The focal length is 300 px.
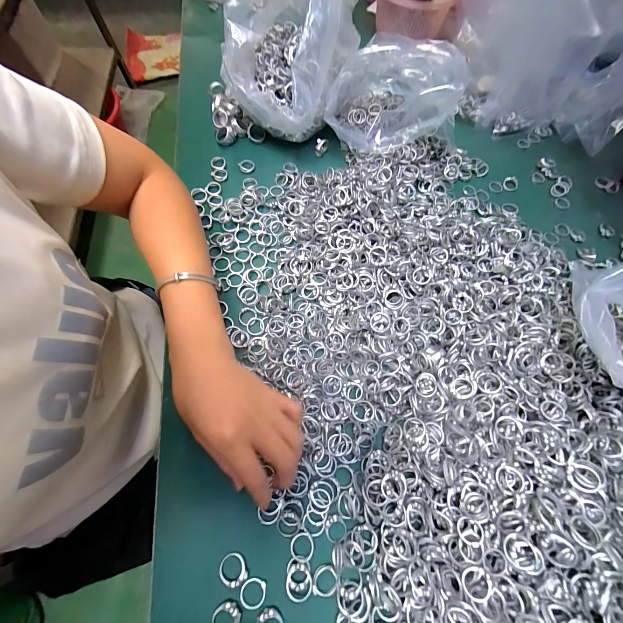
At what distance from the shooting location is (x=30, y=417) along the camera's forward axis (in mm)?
179

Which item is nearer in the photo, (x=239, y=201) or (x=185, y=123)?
(x=239, y=201)

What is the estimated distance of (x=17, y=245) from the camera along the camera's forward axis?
0.181m

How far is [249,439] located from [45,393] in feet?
0.436

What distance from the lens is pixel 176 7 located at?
5.435ft

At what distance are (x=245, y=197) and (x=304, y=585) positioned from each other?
0.418 m

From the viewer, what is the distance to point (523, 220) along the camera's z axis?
1.333 feet

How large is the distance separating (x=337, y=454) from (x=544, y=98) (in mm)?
619

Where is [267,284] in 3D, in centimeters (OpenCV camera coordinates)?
(-5.3, -3.3, 35.7)

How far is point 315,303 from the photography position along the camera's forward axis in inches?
13.56

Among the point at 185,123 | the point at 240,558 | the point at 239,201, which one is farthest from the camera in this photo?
the point at 185,123

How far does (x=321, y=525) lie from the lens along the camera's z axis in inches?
10.35

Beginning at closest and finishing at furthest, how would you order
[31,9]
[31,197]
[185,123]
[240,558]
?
[31,197], [240,558], [185,123], [31,9]

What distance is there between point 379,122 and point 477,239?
0.228 meters

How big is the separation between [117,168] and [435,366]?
13.99 inches

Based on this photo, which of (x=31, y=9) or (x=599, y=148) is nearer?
(x=599, y=148)

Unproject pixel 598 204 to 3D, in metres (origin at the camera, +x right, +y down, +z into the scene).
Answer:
(0.413, -0.154, 0.427)

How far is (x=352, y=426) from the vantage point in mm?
295

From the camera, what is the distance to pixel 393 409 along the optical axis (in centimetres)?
30.3

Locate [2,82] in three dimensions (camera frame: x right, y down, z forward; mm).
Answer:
(-198, -147, 190)

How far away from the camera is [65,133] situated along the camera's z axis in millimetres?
221

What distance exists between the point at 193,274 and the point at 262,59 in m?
0.330

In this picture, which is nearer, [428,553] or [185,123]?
[428,553]
